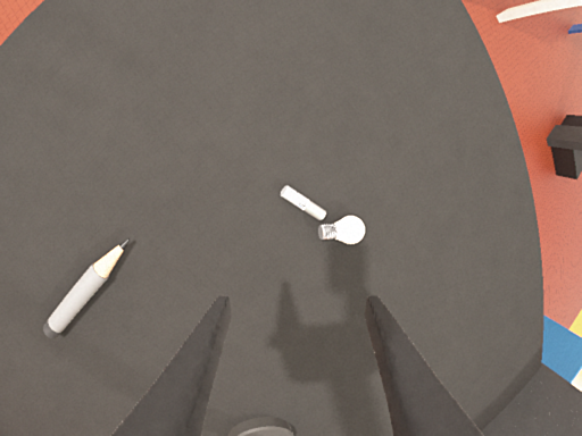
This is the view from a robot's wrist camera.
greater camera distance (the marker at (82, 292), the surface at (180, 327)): the surface at (180, 327)
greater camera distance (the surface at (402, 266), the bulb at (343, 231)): the surface at (402, 266)
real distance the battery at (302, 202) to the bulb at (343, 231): 0.045 meters
